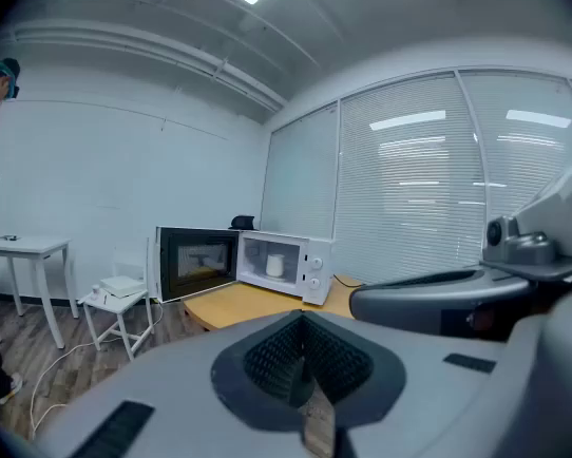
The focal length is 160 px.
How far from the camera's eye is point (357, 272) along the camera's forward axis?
3.944 feet

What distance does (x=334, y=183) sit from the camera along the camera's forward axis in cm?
141.6

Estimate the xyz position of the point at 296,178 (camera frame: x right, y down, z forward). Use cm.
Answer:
(11.2, -58.9, 181.4)

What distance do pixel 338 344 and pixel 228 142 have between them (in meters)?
2.640

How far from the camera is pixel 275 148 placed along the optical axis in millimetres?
2164

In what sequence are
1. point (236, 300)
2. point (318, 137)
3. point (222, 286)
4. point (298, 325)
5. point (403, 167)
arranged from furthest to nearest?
point (318, 137), point (403, 167), point (222, 286), point (236, 300), point (298, 325)

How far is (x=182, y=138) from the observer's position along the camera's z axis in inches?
68.10

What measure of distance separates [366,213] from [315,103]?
1516 millimetres

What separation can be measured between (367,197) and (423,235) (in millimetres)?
518

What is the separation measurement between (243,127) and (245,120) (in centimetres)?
13.9

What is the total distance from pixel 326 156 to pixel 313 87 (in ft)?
3.802

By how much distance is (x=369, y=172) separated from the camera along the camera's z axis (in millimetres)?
1168

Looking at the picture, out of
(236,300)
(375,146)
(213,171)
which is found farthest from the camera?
(213,171)

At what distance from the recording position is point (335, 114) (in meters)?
1.431

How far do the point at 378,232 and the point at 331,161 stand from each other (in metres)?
0.812

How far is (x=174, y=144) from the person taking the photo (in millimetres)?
1676

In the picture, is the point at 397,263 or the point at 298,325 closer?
the point at 298,325

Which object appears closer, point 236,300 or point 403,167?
point 236,300

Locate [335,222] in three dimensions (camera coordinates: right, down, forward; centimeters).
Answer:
(44.0, -6.2, 138.5)

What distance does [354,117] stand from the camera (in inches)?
49.98

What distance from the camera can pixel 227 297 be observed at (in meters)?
0.602

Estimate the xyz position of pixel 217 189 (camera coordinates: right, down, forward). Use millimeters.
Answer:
(-947, -545, 2111)

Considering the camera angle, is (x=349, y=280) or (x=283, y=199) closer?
(x=349, y=280)
